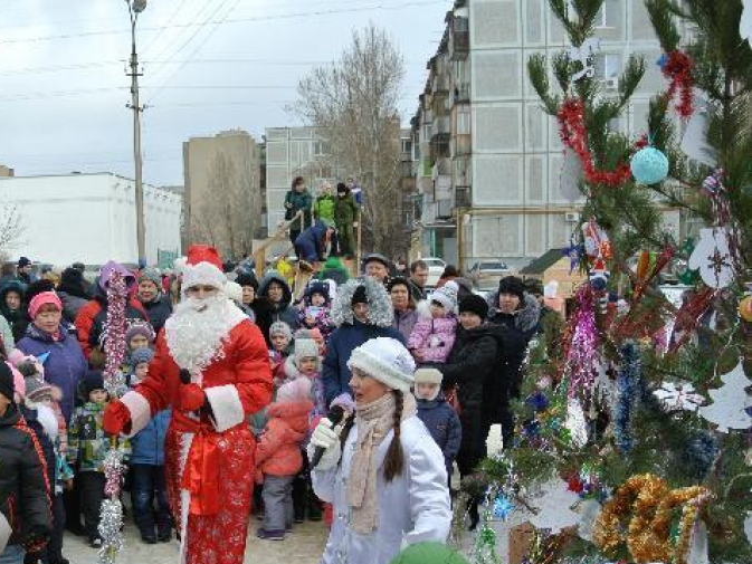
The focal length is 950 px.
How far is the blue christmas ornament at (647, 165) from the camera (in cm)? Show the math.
Endpoints: (649, 145), (649, 185)
Physical size ≈ 14.6 cm
Size in the image = 185 − 145 = 40 px
Depth = focal length × physical size ÷ size in the image = 950 × 14.6 ÷ 40 = 346.8 cm
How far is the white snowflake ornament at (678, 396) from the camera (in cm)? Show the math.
Endpoints: (652, 394), (703, 396)
Physical size ≈ 18.6 cm
Size in the image = √((703 − 652)² + (396 − 394)²) = 51 px
Depth = focal length × physical size ÷ size in the image = 950 × 18.6 ÷ 51 = 346.5 cm
